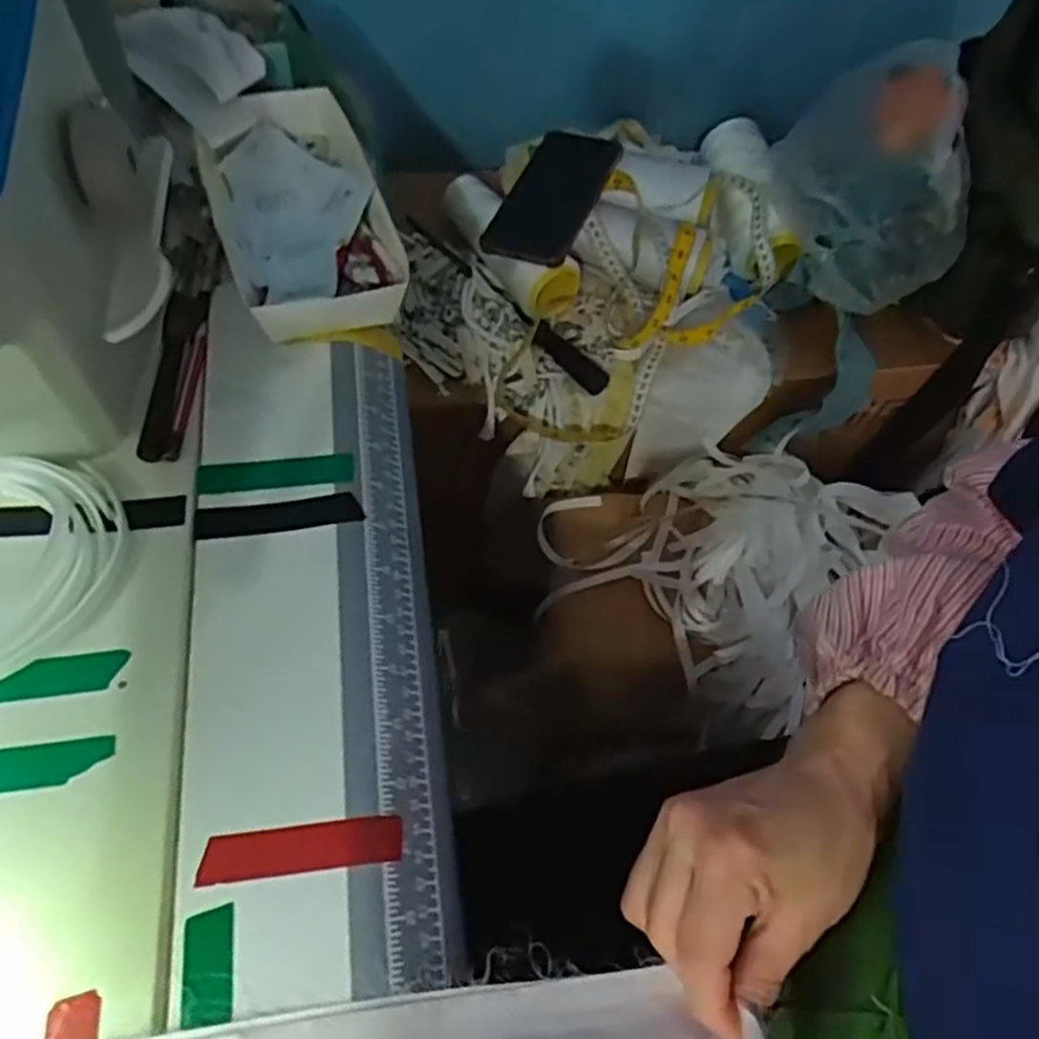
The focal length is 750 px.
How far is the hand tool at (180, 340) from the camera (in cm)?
42.4
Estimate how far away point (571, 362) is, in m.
0.649
